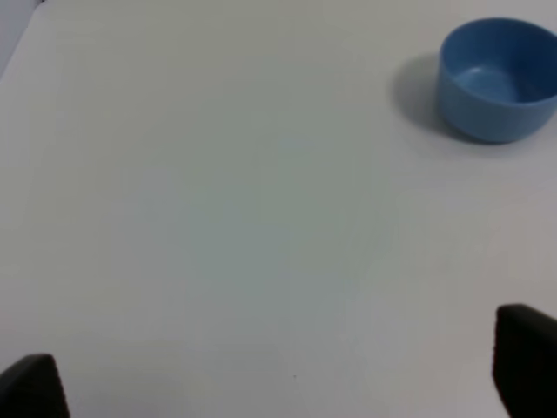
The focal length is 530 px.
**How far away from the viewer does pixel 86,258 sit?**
Its depth is about 42.2 centimetres.

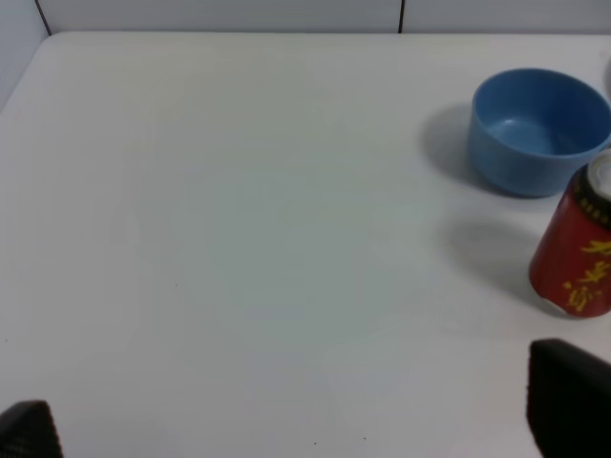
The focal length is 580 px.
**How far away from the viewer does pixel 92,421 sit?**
Its depth is about 36.9 centimetres.

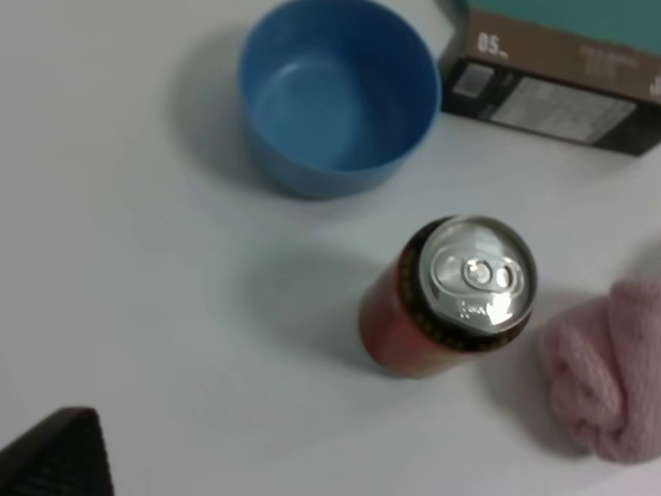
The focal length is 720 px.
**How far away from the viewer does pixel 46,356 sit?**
Its depth is about 37.1 centimetres.

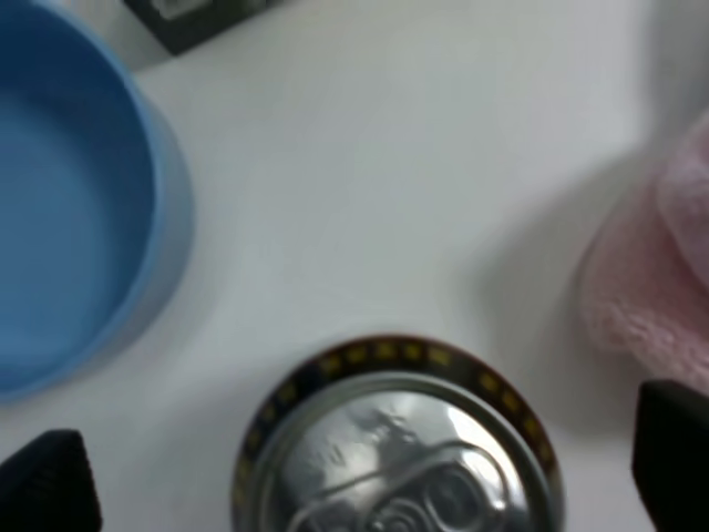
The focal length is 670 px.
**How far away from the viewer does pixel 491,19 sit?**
Its depth is about 22.7 centimetres.

